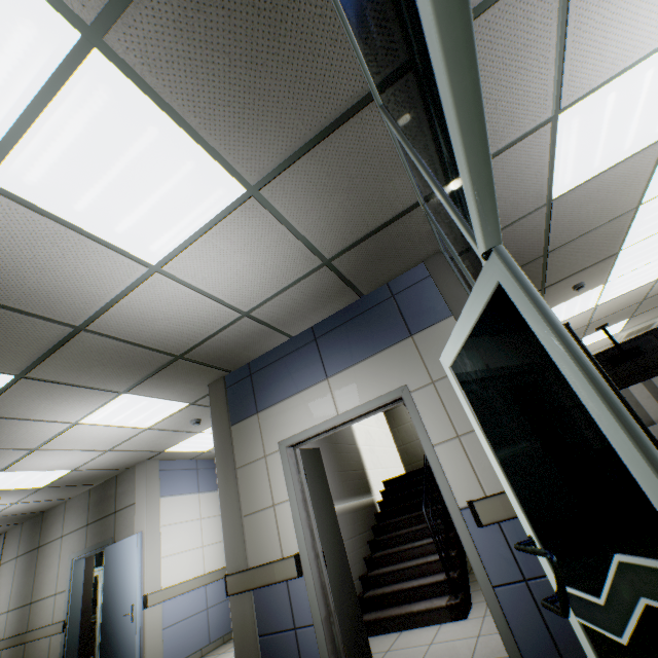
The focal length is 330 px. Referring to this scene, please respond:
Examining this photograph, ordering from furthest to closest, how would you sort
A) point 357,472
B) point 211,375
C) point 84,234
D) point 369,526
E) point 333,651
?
1. point 357,472
2. point 369,526
3. point 211,375
4. point 333,651
5. point 84,234

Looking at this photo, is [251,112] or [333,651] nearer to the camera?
[251,112]

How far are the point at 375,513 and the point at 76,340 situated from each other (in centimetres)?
560

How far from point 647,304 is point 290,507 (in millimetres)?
8254

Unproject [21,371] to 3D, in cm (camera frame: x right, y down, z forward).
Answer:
(-293, 41, 313)

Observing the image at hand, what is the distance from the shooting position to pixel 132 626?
16.6 feet

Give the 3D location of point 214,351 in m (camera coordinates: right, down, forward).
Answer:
(-1.31, 0.25, 3.77)

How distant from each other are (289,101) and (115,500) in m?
7.71

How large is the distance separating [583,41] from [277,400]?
3.80 metres

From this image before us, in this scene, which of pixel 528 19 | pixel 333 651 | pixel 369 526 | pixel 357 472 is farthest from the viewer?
pixel 357 472

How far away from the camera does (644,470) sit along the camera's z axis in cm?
86

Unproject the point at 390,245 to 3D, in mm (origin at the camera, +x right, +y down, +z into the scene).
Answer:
(569, -780, 3062)

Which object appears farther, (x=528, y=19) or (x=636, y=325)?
(x=636, y=325)

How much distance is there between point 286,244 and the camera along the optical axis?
8.85ft

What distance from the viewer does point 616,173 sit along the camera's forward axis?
3.09 meters

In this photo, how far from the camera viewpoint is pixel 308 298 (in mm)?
3418

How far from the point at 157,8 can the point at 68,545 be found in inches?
362

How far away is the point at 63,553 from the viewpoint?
6.79 metres

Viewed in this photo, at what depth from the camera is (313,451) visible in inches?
152

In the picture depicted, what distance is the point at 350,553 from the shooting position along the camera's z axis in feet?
16.3

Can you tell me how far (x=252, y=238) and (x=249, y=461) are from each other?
8.27 feet

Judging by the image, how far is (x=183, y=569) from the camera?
6059mm

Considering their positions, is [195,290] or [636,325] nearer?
[195,290]
